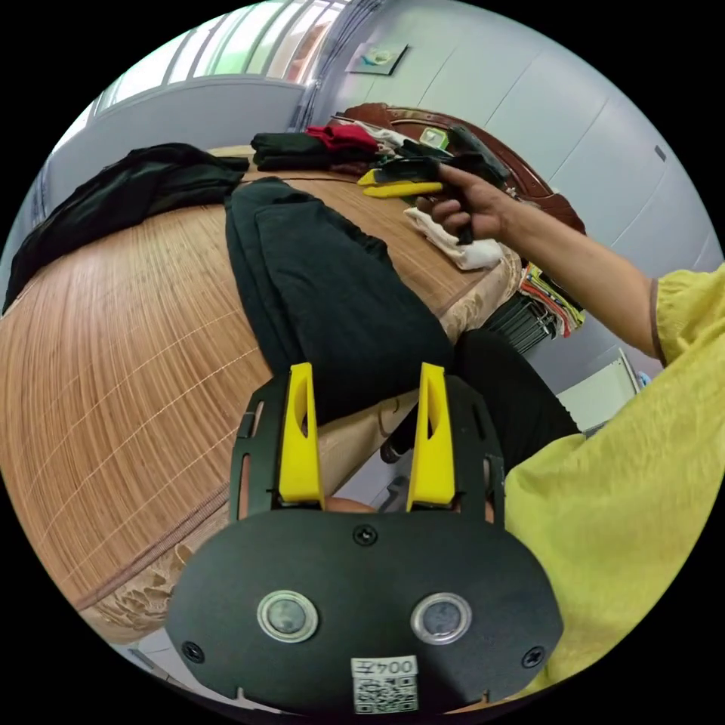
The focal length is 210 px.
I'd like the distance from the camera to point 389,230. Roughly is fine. approx. 26 in
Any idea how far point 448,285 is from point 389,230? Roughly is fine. approx. 12 in
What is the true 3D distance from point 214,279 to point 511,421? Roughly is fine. approx. 26 in
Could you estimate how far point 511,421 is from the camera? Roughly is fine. approx. 15 in
